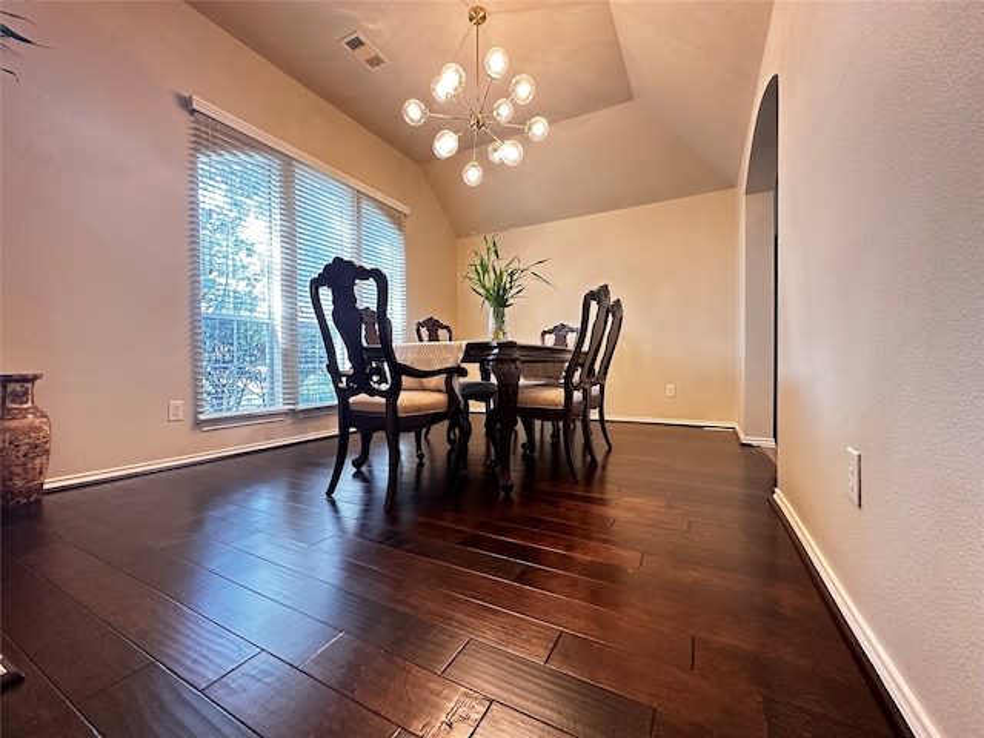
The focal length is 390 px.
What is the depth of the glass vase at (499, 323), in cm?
244.9
